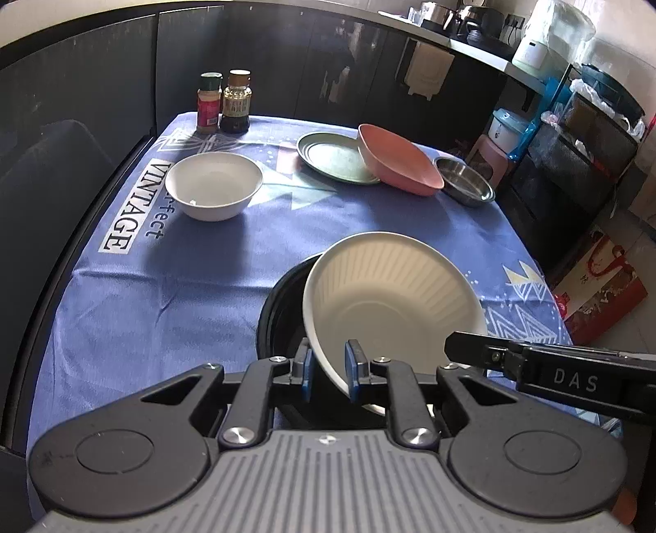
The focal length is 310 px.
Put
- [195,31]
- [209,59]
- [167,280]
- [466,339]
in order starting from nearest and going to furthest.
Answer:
1. [466,339]
2. [167,280]
3. [195,31]
4. [209,59]

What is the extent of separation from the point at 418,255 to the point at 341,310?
6.4cm

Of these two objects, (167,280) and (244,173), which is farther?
(244,173)

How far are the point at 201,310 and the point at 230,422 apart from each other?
0.638 ft

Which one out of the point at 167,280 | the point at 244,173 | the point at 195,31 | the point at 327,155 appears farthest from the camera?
the point at 195,31

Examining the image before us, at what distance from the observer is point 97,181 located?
1.391 feet

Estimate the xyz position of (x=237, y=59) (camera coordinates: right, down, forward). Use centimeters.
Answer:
(-42.9, -101.8, 114.9)

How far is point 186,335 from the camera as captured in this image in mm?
223

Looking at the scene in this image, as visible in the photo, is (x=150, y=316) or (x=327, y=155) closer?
(x=150, y=316)

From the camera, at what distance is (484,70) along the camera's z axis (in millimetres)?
1215

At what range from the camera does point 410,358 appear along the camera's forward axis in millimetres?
194

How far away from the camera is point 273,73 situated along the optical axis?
124.5 centimetres

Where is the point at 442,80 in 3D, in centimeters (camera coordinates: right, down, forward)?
(54.5, -92.5, 117.7)

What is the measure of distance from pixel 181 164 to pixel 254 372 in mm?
298

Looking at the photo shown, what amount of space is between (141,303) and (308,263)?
5.83 inches

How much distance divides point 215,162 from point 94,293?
201mm

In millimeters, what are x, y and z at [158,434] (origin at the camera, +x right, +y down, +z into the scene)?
(-38, 36, 55)

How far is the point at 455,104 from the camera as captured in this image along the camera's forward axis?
4.489ft

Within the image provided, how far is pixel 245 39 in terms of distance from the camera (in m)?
1.077

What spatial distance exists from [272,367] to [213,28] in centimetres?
125.9

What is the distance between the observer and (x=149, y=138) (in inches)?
24.36

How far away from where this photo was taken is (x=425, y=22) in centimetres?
118.4

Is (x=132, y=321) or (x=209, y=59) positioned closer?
(x=132, y=321)
